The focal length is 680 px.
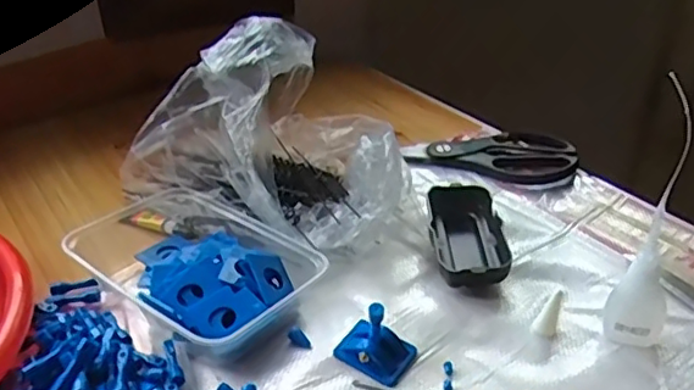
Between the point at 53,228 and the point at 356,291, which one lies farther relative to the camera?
the point at 53,228

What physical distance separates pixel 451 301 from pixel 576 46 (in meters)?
1.103

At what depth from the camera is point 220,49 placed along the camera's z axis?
547 mm

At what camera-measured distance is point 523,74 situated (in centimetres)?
149.0

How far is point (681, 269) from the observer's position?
1.630 ft

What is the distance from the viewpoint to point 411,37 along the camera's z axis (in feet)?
4.972

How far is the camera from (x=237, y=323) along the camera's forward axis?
1.435 feet

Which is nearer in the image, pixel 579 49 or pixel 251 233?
pixel 251 233

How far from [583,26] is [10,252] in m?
1.232

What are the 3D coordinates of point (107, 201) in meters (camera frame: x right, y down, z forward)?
(-0.215, 0.006, 0.617)

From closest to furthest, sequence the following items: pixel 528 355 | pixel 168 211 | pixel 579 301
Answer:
pixel 528 355 → pixel 579 301 → pixel 168 211

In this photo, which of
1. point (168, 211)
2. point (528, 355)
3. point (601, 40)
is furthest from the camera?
point (601, 40)

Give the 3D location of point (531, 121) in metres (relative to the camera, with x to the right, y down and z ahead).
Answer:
(0.419, -0.168, 1.553)

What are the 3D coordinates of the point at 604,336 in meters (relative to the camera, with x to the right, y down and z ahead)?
(0.167, 0.092, 0.442)

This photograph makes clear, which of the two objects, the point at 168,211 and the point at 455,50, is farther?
the point at 455,50

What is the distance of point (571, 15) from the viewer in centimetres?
140.5

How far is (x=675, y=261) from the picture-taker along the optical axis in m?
0.505

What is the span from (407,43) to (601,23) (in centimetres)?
40.7

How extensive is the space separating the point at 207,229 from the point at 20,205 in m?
0.201

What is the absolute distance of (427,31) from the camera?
58.97 inches

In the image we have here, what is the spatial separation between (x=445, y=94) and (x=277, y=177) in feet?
3.429

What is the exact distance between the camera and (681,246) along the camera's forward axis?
0.520 m

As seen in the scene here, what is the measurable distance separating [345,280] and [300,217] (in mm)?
60
